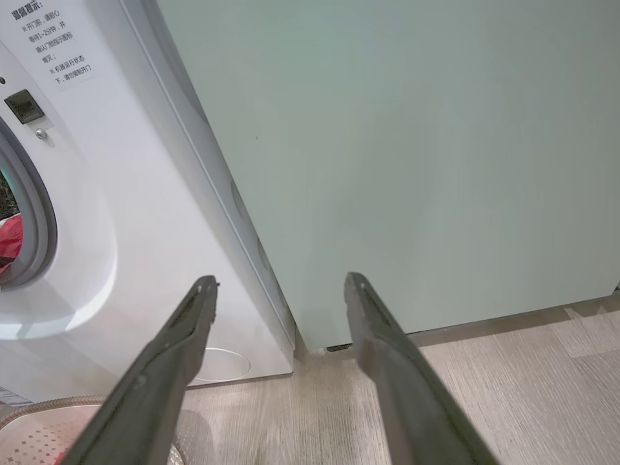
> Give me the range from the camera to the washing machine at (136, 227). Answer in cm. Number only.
28.7
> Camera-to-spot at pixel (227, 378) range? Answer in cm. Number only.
50.7
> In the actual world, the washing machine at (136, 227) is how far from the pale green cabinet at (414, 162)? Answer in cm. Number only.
26.0
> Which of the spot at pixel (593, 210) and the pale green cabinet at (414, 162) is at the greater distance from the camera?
spot at pixel (593, 210)
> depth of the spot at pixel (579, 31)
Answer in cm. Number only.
22.7
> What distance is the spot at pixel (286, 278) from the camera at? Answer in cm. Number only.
36.0
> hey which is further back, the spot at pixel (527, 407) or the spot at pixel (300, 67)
spot at pixel (527, 407)
